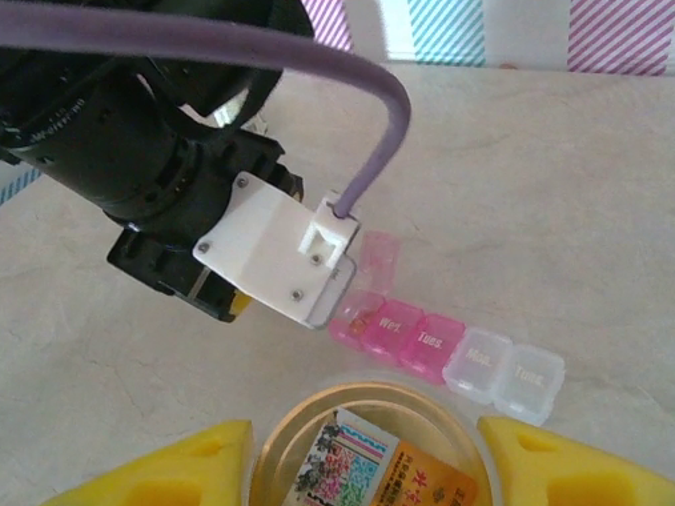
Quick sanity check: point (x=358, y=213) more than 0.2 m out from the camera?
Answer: yep
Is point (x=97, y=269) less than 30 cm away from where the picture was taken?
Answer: nope
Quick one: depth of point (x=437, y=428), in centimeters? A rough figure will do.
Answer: Roughly 8 cm.
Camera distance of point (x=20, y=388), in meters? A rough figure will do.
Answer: Somewhere near 0.40 m.
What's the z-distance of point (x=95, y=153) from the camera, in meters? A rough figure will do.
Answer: About 0.20 m.
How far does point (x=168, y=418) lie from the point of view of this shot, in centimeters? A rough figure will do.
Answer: Maybe 35 cm.
